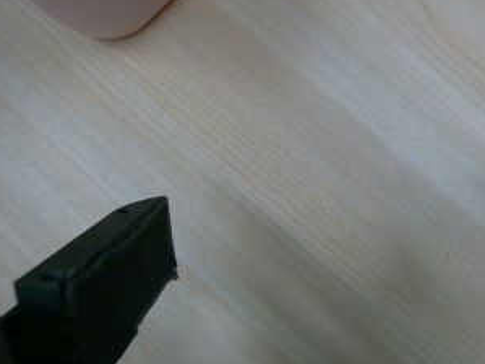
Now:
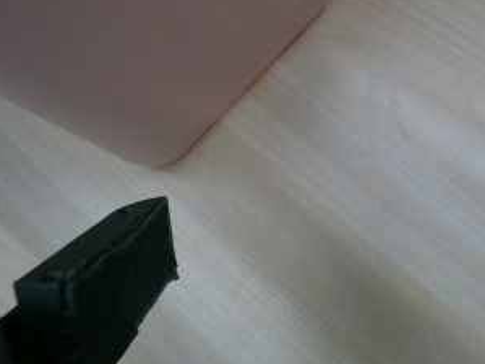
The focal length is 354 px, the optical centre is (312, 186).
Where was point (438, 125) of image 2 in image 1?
[474, 7]
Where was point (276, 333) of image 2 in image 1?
[269, 254]
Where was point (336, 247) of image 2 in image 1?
[345, 151]
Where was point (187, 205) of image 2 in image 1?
[150, 93]
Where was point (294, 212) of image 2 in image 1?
[292, 105]
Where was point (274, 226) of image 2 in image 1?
[267, 123]
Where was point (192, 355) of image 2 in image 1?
hidden
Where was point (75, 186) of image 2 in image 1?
out of view
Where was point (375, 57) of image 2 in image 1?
out of view
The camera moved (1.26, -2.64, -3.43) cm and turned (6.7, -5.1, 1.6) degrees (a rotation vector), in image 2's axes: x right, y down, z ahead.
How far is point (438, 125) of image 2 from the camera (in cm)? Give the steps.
Same point in image 1: (474, 7)
Lens distortion: small
Without the rotation = (474, 7) rotated by (-6.7, 5.1, -1.6) degrees = (500, 45)
Disparity in y = 45 - 125 = -80 px
Pixels from centre = 45 - 186 = -141 px
Depth = (focal length * move down - pixels from centre * move ahead) / disparity = (354 * (-2.64) - (-141) * (-3.43)) / (-80) = (-934.56 - 483.63) / (-80) = -1418.19 / (-80) = 17.7 cm
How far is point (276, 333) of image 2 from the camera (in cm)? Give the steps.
Same point in image 1: (269, 254)
Lens distortion: small
Without the rotation = (269, 254) rotated by (-6.7, 5.1, -1.6) degrees = (302, 298)
Disparity in y = 298 - 333 = -35 px
Pixels from centre = 298 - 186 = 112 px
Depth = (focal length * move down - pixels from centre * move ahead) / disparity = (354 * (-2.64) - 112 * (-3.43)) / (-35) = (-934.56 - (-384.16)) / (-35) = -550.4 / (-35) = 15.7 cm
